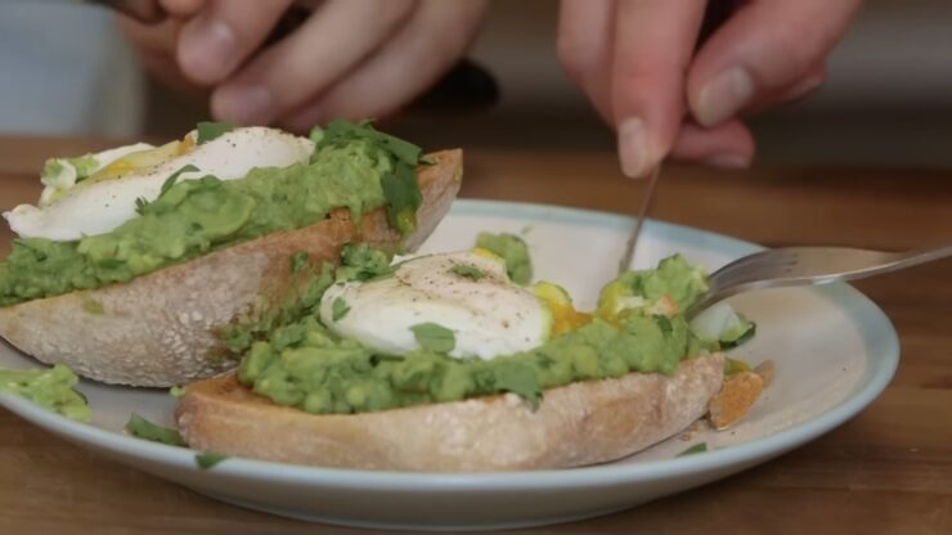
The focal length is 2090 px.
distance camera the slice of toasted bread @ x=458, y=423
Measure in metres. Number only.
0.460
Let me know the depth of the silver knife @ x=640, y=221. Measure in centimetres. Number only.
64.1
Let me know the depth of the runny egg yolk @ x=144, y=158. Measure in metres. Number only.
0.546
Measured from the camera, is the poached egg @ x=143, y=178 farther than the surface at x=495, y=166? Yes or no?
No
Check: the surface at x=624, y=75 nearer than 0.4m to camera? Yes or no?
No
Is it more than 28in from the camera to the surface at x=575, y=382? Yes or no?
No
